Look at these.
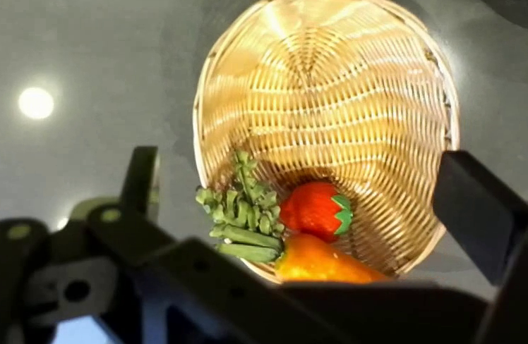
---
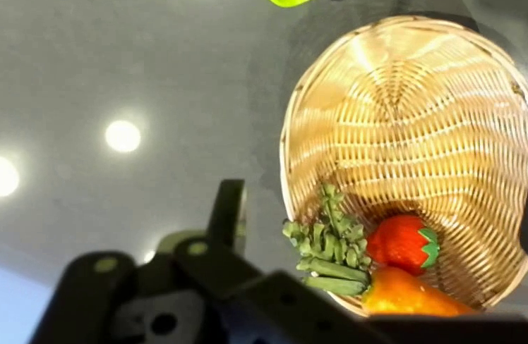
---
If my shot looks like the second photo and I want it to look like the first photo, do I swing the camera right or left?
Right

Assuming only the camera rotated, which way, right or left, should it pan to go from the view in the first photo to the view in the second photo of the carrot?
Left

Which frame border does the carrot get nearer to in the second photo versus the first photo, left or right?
Right

